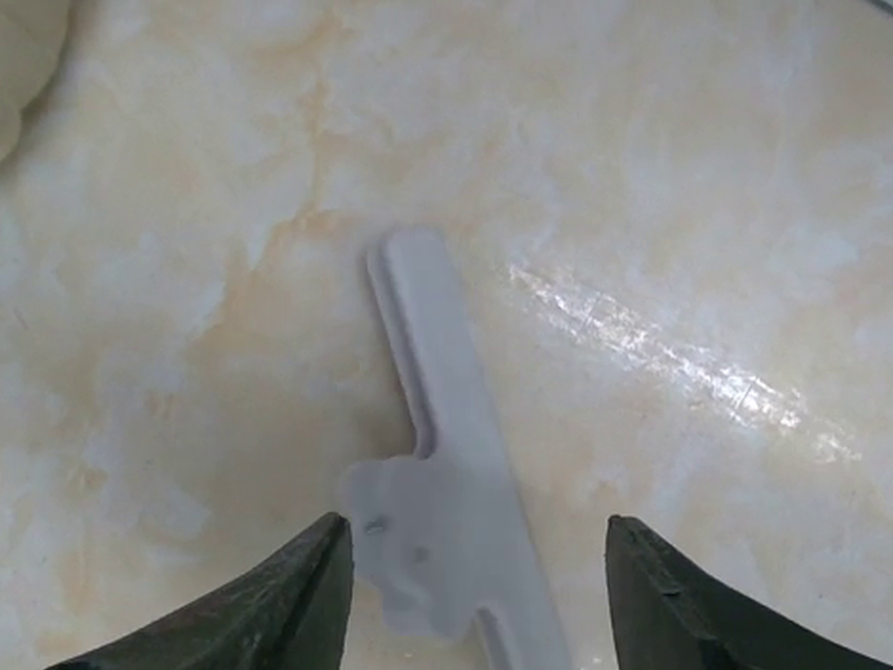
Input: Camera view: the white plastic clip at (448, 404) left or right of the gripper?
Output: left
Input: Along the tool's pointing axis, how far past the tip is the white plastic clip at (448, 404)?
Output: 2.1 inches
